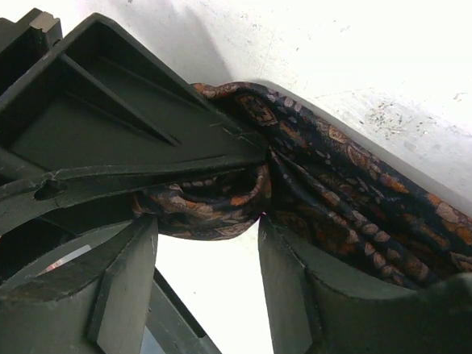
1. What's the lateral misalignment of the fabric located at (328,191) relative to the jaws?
4.4 cm to the right
